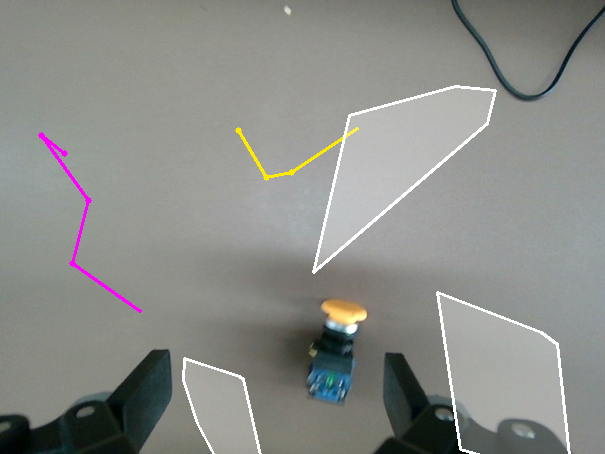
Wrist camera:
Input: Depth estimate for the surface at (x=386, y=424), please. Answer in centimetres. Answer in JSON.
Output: {"result_cm": 32.6}
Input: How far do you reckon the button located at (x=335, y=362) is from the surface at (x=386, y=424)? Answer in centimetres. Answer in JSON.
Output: {"result_cm": 8.9}
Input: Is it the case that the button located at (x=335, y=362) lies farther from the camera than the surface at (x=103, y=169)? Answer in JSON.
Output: {"result": false}
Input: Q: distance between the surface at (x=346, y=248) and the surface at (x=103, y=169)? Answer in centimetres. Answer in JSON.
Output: {"result_cm": 23.9}
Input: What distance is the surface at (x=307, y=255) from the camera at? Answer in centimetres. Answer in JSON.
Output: {"result_cm": 33.2}
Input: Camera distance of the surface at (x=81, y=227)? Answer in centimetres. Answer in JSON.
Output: {"result_cm": 34.3}
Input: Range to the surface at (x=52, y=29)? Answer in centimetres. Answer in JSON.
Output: {"result_cm": 34.7}
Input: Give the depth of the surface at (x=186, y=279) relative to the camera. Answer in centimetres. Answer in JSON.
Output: {"result_cm": 33.7}
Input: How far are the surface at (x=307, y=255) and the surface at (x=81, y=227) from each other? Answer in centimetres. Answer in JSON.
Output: {"result_cm": 21.5}
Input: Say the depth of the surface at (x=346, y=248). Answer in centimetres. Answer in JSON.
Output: {"result_cm": 33.0}
